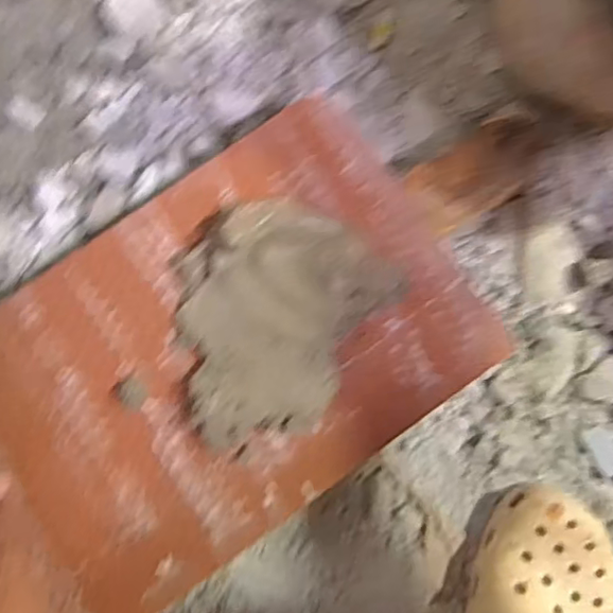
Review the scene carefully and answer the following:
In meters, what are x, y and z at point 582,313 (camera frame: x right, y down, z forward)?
(0.236, 0.005, 0.582)

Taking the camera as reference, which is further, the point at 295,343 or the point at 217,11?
the point at 217,11

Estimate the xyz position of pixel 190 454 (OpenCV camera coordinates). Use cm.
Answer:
(-8.7, 10.9, 46.2)

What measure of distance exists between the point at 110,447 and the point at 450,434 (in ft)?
0.96

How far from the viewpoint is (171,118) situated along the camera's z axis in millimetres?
531

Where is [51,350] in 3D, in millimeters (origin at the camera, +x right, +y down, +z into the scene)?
(-189, 33, 447)

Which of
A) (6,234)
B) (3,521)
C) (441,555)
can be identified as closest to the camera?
(3,521)

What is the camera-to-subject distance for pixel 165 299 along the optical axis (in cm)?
46.5

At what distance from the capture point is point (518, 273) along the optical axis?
57.1 cm

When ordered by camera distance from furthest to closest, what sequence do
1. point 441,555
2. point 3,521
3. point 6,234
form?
point 441,555
point 6,234
point 3,521

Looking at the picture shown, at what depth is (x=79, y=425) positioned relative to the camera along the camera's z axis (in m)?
0.45

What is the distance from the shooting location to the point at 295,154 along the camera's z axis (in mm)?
481

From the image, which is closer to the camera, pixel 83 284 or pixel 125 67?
pixel 83 284

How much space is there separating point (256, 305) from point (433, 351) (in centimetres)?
14.0

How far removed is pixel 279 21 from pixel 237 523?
42.2cm

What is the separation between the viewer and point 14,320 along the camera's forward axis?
444 mm

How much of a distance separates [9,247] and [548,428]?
49.2cm

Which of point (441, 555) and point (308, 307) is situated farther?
point (441, 555)

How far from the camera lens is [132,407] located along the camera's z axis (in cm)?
45.7

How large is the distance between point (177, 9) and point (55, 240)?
230 millimetres

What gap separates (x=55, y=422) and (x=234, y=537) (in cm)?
15.5

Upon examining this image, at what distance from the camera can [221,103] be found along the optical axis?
1.755 ft

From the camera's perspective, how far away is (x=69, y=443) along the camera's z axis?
1.466 feet
